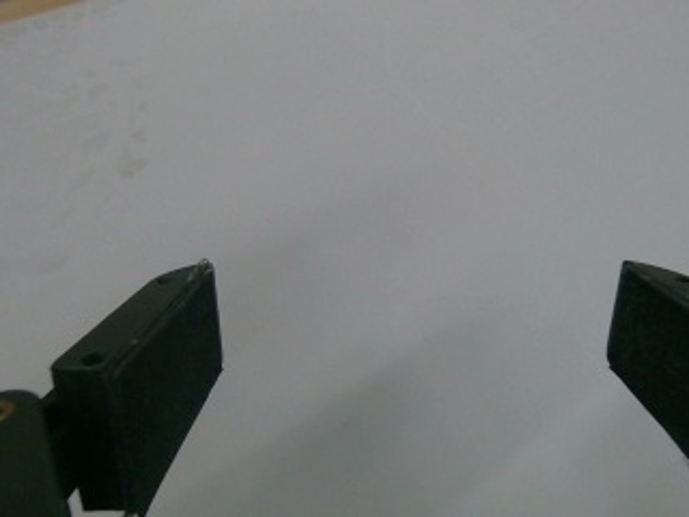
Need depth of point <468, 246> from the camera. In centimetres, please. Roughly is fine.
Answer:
about 18 cm
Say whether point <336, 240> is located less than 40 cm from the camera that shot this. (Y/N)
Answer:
Y
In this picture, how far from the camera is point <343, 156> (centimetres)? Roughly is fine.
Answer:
about 21 cm
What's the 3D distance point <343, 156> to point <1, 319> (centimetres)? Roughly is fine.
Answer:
about 15 cm
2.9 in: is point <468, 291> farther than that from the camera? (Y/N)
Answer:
Y
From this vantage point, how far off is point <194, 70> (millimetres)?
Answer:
about 263 mm
